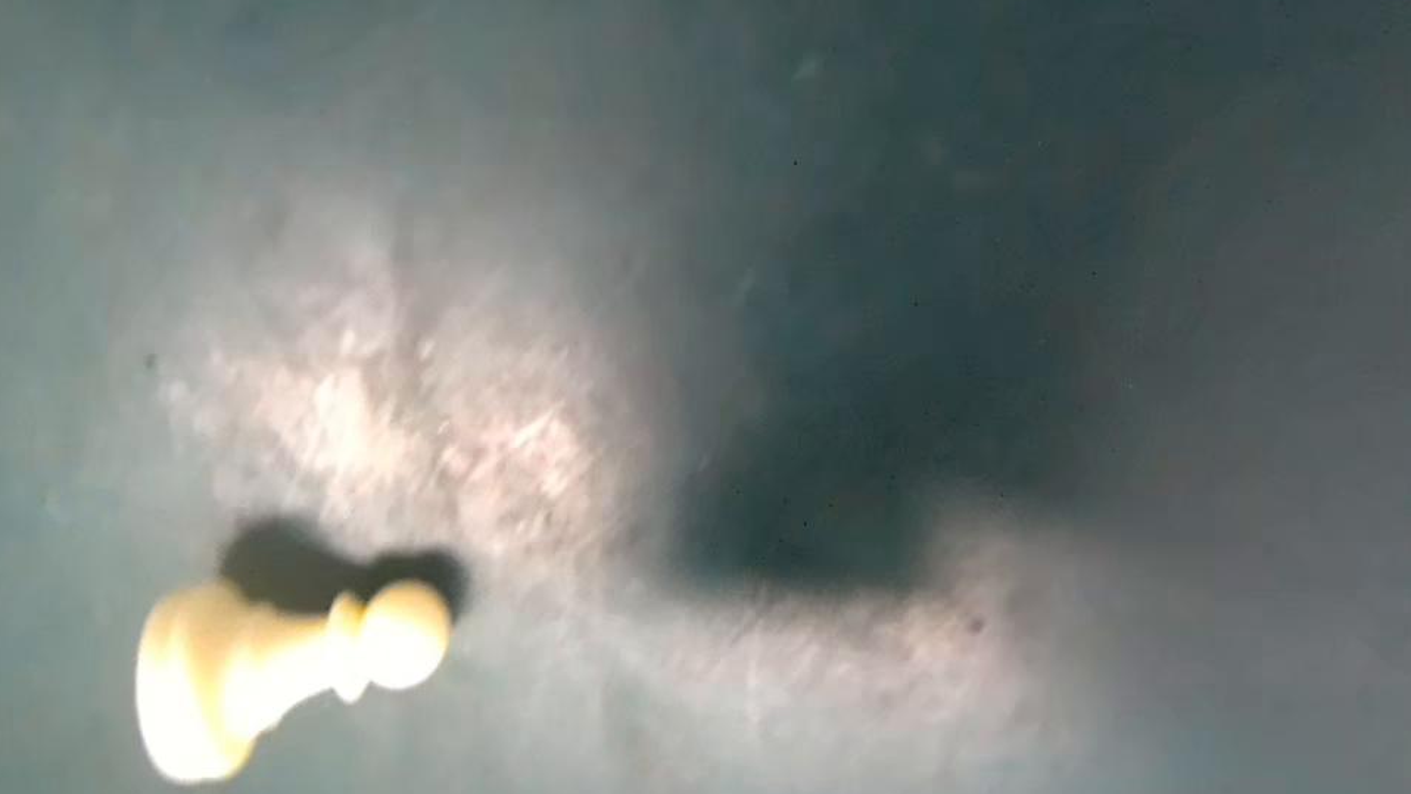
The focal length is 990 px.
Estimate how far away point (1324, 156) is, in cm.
10.8
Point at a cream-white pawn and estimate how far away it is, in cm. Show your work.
Location: (231, 657)
Endpoints: (139, 716), (416, 580)
Apparent span = sqrt((416 - 139)^2 + (716 - 580)^2) = 309 px
Physical span ≈ 3.8 cm
Depth = focal length * physical span / apparent span = 990 * 3.8 / 309 = 12.2 cm
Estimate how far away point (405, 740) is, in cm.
13.7
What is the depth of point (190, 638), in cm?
12.7
